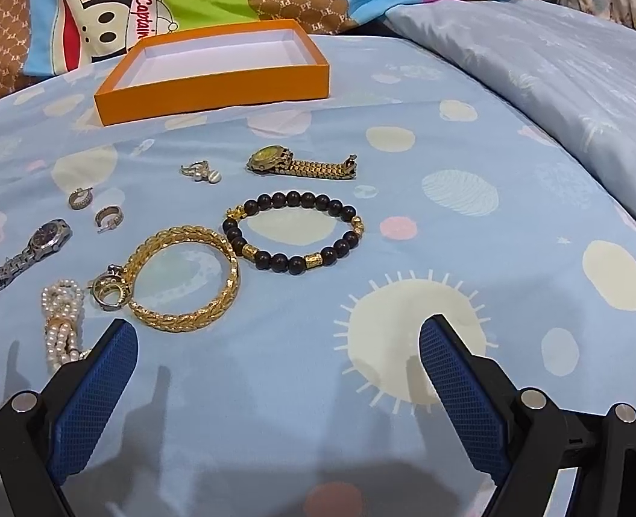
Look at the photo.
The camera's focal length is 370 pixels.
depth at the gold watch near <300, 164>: 22.9 cm
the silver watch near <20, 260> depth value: 17.0 cm
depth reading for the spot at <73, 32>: 41.9 cm
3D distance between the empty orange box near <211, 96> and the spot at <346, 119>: 11.5 cm
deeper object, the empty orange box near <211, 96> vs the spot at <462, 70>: The spot at <462, 70>
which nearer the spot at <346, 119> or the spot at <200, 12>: The spot at <346, 119>
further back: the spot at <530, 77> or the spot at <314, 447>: The spot at <530, 77>
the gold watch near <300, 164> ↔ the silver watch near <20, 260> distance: 18.6 cm
